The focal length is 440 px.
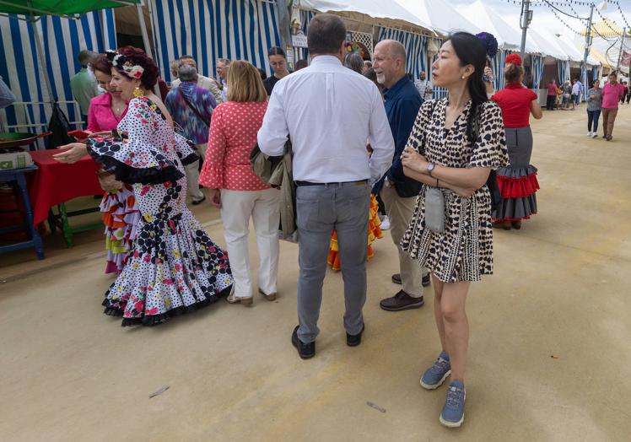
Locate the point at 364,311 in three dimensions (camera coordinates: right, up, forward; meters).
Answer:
(0.34, -0.64, 3.07)

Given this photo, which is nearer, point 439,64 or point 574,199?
point 439,64

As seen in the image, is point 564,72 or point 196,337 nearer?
point 196,337

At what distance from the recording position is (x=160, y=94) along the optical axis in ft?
17.8

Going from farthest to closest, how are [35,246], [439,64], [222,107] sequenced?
[35,246], [222,107], [439,64]

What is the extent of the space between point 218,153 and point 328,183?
0.92 meters

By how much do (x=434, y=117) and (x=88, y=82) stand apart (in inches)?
206

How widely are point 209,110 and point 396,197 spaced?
325cm

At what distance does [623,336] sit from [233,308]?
2541mm

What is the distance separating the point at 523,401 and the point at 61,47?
668 cm

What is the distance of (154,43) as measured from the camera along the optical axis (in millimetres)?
6465

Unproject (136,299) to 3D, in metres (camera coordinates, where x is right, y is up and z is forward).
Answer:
(-1.20, -0.52, 2.93)

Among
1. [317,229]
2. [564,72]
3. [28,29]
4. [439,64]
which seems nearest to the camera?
[439,64]

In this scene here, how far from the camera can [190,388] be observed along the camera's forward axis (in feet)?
7.64

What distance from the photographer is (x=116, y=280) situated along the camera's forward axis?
3.12 metres

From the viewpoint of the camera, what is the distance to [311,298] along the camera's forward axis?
96.7 inches

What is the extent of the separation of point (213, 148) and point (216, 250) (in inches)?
36.1

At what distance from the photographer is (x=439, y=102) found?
2.06 meters

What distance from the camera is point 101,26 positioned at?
20.2 feet

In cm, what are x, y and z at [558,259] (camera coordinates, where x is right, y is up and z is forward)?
(216, -34, 390)

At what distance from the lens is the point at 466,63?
1.84 meters

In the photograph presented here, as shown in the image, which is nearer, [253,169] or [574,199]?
[253,169]

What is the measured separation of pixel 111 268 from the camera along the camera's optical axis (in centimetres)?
358
